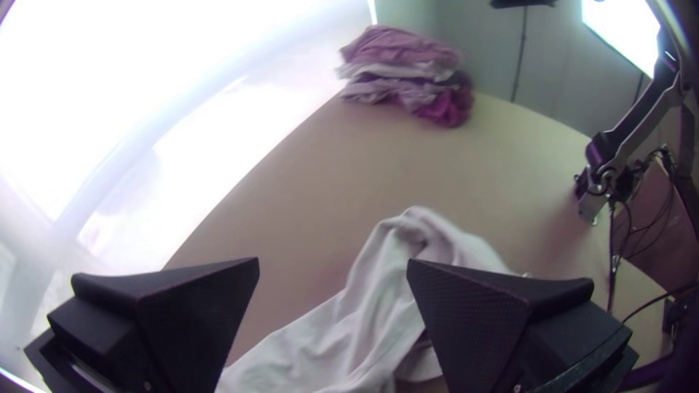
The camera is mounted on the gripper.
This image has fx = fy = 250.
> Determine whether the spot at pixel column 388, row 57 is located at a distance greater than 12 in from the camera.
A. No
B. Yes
B
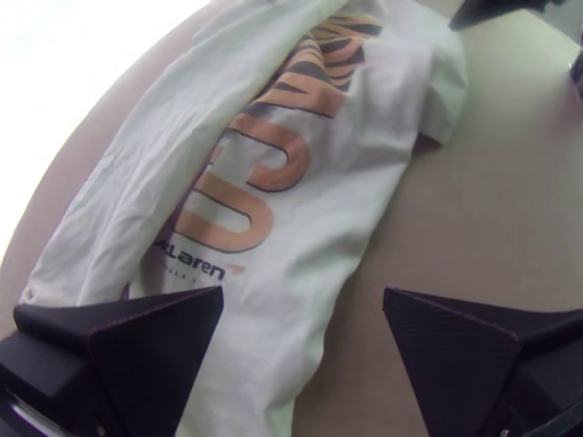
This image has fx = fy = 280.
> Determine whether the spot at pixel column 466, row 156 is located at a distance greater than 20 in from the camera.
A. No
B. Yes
A
